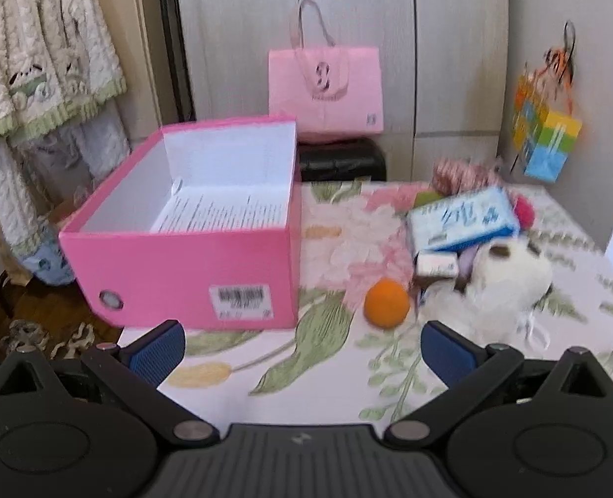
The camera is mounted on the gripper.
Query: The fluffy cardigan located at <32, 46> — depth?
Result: around 0.633 meters
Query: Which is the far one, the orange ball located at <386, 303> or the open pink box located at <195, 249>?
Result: the orange ball
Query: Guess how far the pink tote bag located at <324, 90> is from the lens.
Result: around 0.925 meters
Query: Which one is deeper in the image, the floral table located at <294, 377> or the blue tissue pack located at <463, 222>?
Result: the blue tissue pack
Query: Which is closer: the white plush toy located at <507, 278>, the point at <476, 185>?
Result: the white plush toy located at <507, 278>
